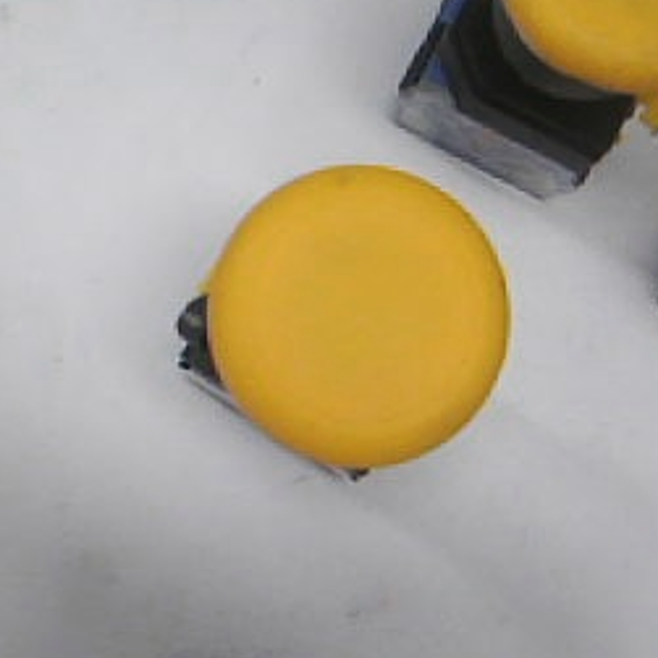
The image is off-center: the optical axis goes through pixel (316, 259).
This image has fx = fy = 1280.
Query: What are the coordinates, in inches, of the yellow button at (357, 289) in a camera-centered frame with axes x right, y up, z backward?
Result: (0.2, -0.2, -6.3)
